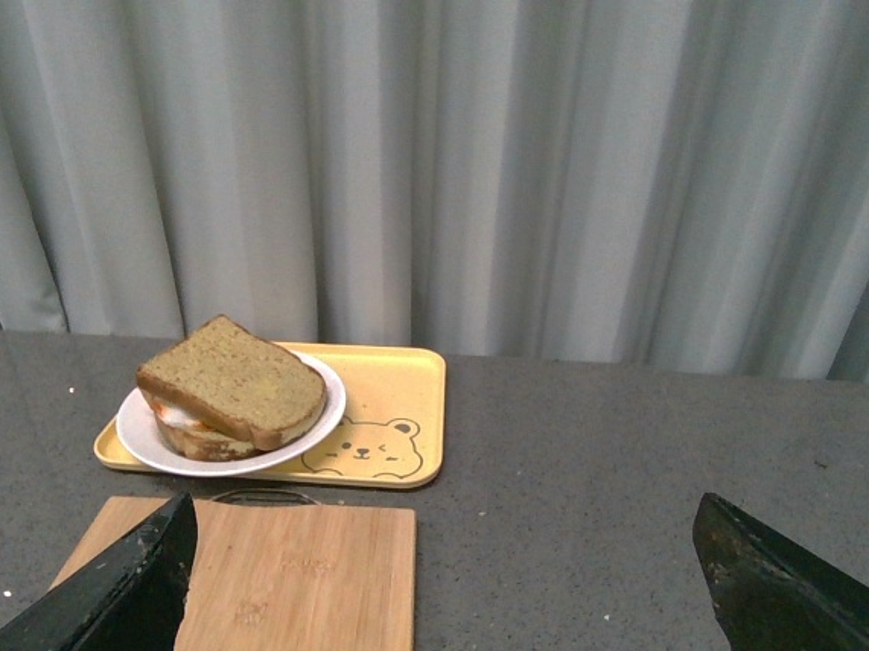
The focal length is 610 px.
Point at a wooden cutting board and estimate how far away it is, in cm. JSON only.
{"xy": [296, 638], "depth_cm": 36.8}
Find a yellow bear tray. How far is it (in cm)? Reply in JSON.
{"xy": [387, 440], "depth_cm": 56.1}
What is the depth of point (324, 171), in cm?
63.5
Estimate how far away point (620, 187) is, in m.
0.61
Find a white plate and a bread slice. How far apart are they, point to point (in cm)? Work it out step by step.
White plate: at (140, 437), depth ≈ 52.6 cm
Bread slice: at (232, 379), depth ≈ 52.0 cm
Difference in the image plane ≈ 9.6 cm
Depth difference = 52.6 - 52.0 = 0.6 cm
Straight-line distance = √(difference in the image plane² + depth difference²) = √(9.6² + 0.6²) = 9.6 cm
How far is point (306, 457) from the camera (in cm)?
54.2
